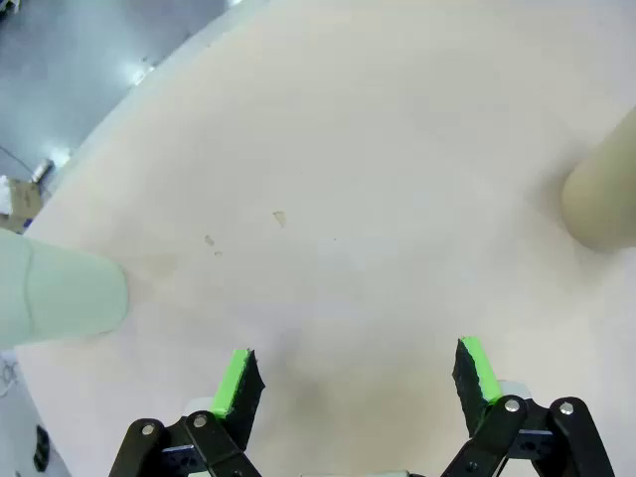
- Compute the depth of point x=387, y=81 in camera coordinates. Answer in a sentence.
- I'd say 10 inches.
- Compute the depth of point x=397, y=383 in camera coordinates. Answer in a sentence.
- I'd say 9 inches.
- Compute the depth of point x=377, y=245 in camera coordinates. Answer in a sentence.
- I'd say 10 inches.
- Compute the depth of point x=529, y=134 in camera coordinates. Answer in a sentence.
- I'd say 9 inches.
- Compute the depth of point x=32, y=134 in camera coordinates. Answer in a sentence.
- I'd say 67 inches.
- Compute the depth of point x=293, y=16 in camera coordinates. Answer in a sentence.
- I'd say 11 inches.
